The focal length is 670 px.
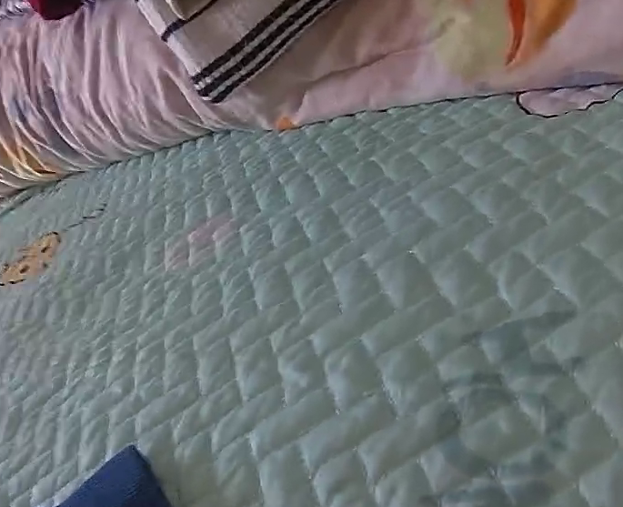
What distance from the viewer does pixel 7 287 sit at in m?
0.518

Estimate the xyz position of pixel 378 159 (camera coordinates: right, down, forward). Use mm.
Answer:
(34, -47, 338)

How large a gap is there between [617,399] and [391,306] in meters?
0.093

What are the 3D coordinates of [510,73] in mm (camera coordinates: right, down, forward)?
(101, -93, 328)

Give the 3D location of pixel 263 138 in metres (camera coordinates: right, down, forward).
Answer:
(-0.033, -0.082, 0.482)

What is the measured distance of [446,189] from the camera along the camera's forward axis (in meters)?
0.277

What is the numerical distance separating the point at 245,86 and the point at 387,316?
0.892 ft

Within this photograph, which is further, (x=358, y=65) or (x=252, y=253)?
(x=358, y=65)

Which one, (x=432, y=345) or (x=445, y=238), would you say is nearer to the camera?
(x=432, y=345)

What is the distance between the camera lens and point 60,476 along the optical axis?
0.814 ft

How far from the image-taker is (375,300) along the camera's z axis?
23.8 cm

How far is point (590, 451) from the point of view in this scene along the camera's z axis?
0.147 meters

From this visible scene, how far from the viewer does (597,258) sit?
0.199 metres

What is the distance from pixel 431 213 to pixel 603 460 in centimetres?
14.2

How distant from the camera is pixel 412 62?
0.375m

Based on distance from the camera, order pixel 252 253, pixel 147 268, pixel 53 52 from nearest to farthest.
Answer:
pixel 252 253 < pixel 147 268 < pixel 53 52

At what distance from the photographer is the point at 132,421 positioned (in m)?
0.252

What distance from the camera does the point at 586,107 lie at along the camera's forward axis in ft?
0.930

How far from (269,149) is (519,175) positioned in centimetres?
22.3

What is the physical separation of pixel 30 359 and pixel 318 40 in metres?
0.259

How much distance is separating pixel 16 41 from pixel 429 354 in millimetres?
621

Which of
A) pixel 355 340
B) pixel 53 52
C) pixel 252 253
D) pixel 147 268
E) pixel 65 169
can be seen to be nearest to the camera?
pixel 355 340

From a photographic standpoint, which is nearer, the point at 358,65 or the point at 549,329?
the point at 549,329
